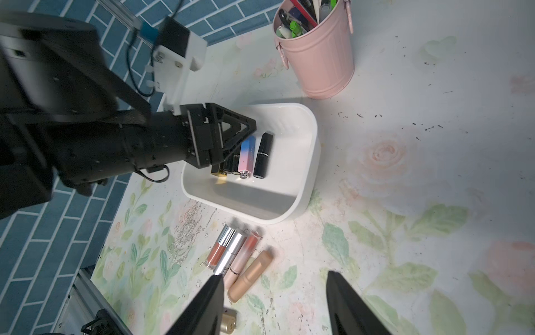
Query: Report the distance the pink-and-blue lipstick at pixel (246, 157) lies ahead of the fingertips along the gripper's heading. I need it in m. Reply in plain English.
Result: In the gripper's forward direction, the gap from the tips to the pink-and-blue lipstick at pixel (246, 157) measures 0.262 m.
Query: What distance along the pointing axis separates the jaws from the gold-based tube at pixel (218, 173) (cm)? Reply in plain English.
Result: The gripper's remaining advance to be level with the gold-based tube at pixel (218, 173) is 27.7 cm.
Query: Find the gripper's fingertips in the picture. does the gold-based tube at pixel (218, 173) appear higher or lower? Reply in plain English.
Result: The gold-based tube at pixel (218, 173) is higher in the picture.
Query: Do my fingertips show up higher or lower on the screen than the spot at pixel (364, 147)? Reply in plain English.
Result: The fingertips are lower in the image.
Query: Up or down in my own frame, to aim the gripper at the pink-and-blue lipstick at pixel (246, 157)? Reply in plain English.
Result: In the end effector's frame, the vertical direction toward the pink-and-blue lipstick at pixel (246, 157) is down.
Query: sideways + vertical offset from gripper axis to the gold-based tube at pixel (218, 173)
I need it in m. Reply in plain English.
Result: The sideways and vertical offset from the gripper's axis to the gold-based tube at pixel (218, 173) is 0.106 m to the left and 0.082 m down.
